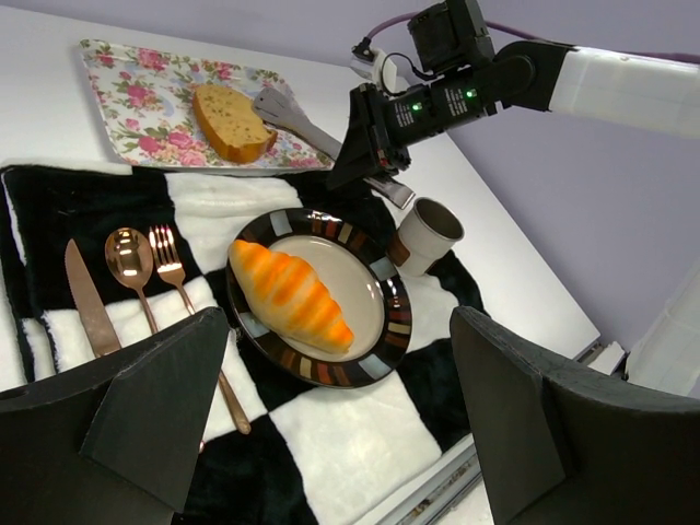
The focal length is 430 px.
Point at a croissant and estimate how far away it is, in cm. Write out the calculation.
Pixel: (286, 294)
Opposite edges: (250, 243), (324, 350)
Size in the image = √((324 − 250)² + (350 − 243)²) = 130 px
Real size ≈ 12.8 cm
Depth = focal length × real size ÷ size in the image = 430 × 12.8 ÷ 130 = 42.3 cm
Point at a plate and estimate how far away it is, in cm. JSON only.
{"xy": [363, 281], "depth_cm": 51.7}
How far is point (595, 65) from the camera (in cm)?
37.1
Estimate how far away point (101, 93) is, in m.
0.49
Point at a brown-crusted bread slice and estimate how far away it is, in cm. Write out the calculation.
Pixel: (236, 133)
Opposite edges: (201, 84), (258, 158)
Size in the image = √((258 − 201)² + (158 − 84)²) = 93 px
Real size ≈ 12.5 cm
Depth = focal length × real size ÷ size in the image = 430 × 12.5 ÷ 93 = 57.8 cm
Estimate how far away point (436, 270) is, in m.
0.60
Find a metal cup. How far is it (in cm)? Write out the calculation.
Pixel: (431, 229)
Opposite edges: (403, 219), (441, 257)
Size in the image = √((441 − 403)² + (257 − 219)²) = 54 px
Real size ≈ 6.9 cm
Depth = focal length × real size ÷ size in the image = 430 × 6.9 ÷ 54 = 54.9 cm
